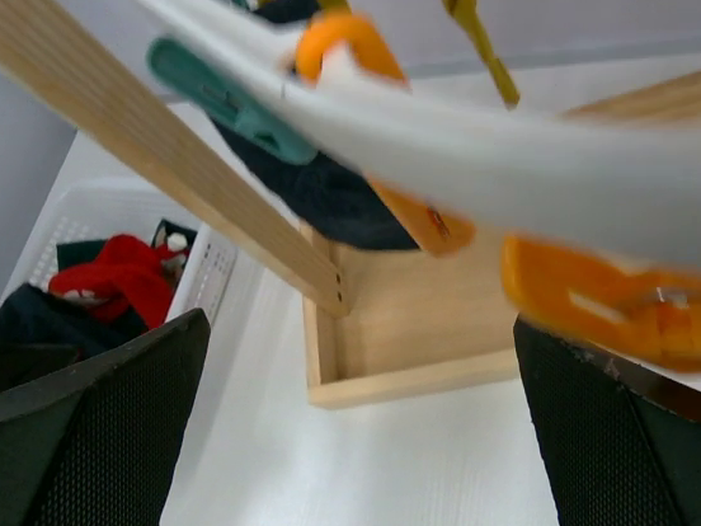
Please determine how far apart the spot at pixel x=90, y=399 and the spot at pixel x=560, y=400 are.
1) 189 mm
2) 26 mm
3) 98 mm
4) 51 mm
3)

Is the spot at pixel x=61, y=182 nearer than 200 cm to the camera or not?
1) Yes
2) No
1)

